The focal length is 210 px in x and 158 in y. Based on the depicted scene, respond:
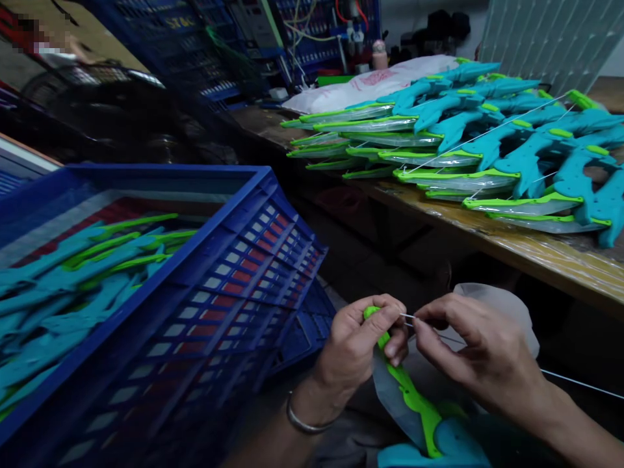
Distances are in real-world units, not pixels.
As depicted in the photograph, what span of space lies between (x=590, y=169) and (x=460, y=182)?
1.336ft

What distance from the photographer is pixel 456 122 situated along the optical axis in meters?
0.34

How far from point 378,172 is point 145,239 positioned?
68.0cm

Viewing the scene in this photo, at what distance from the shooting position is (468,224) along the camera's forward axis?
0.33m

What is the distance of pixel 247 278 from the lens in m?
0.48

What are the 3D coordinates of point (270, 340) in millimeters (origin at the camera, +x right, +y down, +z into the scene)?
(-94, 361, 581)

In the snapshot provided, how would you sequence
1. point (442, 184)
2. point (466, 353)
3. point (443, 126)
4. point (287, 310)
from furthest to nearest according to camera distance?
point (287, 310) > point (443, 126) > point (442, 184) > point (466, 353)

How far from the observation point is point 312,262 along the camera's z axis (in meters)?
0.70

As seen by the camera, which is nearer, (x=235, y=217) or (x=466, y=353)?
(x=466, y=353)

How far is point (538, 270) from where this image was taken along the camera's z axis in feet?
0.80

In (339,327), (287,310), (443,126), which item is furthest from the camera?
(287,310)

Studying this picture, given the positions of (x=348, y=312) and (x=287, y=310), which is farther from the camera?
(x=287, y=310)

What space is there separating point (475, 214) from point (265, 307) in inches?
21.09

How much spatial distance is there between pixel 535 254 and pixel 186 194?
2.599ft

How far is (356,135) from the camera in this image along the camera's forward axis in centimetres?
37.7

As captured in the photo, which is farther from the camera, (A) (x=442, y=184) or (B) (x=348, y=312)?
(A) (x=442, y=184)

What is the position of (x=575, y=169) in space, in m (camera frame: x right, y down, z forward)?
(0.458, -0.153, 0.246)

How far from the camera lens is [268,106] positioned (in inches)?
44.37

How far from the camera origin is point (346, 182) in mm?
562

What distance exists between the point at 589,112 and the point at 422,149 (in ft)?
1.20

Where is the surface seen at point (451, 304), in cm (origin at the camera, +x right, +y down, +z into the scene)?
(12.2, 8.4, 15.5)

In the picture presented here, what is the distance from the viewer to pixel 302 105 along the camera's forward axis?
2.659 ft

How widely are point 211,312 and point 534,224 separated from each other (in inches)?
22.88
